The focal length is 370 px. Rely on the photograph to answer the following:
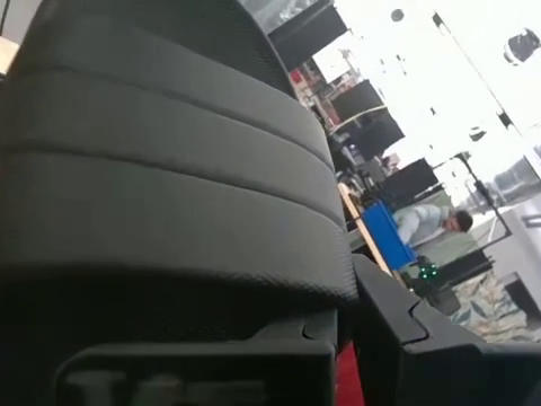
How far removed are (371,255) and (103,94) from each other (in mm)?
3277

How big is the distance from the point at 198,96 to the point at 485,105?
397.5 cm

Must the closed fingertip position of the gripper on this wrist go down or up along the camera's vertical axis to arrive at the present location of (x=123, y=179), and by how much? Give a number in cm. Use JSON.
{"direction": "up", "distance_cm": 2.4}

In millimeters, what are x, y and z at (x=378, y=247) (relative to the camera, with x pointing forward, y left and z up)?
(3032, -916, -379)

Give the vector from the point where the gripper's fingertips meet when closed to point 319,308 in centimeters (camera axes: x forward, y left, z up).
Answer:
(-3.7, 1.2, -0.2)

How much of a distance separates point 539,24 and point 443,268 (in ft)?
7.583

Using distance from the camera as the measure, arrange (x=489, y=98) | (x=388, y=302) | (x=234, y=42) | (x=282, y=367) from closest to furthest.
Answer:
(x=282, y=367)
(x=388, y=302)
(x=234, y=42)
(x=489, y=98)

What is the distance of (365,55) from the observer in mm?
3601

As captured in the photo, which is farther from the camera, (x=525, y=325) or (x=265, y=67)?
(x=525, y=325)

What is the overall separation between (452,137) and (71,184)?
3888mm

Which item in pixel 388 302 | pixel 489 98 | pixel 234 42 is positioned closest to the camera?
pixel 388 302

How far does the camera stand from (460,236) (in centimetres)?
343.9

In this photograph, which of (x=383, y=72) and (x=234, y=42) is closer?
(x=234, y=42)

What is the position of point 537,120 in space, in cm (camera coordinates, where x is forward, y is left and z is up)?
(318.7, -250.3, 78.0)

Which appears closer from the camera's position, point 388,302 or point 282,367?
point 282,367

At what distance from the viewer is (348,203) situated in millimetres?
3025

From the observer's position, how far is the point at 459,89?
11.127ft

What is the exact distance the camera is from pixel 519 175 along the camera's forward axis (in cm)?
337.7

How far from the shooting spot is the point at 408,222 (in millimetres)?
3277

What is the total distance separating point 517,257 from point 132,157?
13.776ft

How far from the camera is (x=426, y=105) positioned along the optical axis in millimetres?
3480

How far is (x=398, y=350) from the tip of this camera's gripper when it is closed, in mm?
49

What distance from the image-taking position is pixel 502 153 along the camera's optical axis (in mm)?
3347

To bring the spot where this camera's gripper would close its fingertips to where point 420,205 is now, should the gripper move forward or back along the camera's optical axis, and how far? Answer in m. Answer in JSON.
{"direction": "forward", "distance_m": 3.230}

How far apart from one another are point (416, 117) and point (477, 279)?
1740mm

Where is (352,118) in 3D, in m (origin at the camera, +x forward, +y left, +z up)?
(3.262, -0.744, 0.760)

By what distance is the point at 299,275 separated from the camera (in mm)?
76
